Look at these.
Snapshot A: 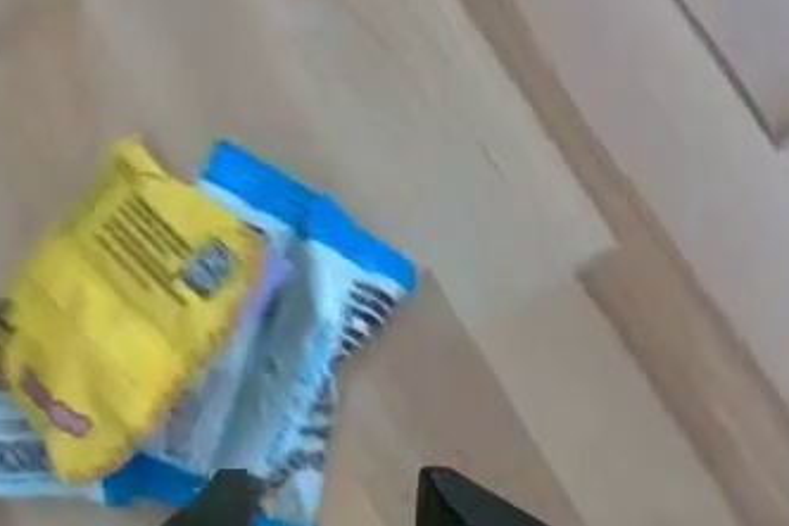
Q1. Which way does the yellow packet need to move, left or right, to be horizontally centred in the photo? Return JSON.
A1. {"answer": "right"}

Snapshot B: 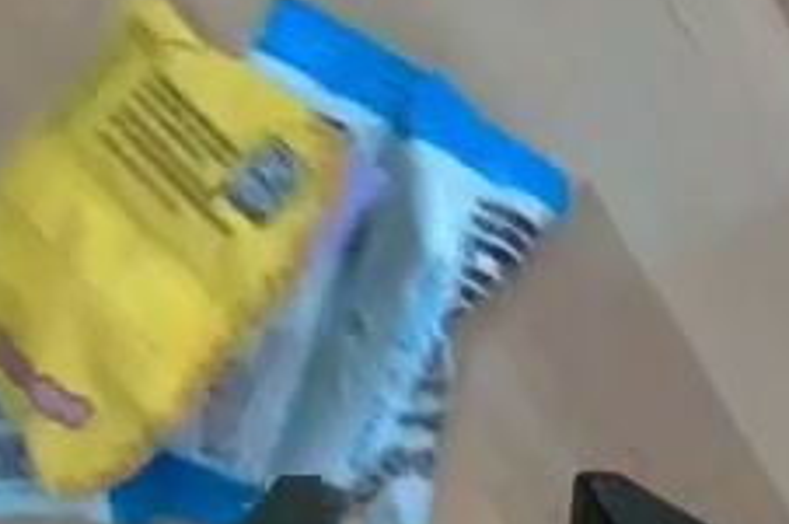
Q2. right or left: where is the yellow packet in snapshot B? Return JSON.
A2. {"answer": "left"}

